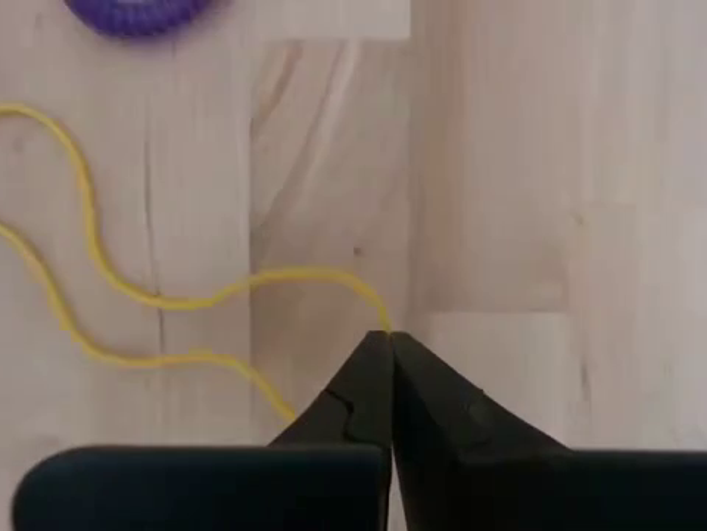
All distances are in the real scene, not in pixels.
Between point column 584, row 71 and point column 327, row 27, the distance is 0.076 m.
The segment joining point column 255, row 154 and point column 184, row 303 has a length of 0.048 m.
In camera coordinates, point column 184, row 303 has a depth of 0.137 m.
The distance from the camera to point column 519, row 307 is 0.140 m.
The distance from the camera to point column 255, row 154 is 0.138 m.
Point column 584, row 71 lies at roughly 0.140 m from the camera.
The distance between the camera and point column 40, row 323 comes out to 0.137 m.
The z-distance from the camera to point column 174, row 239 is 0.138 m.
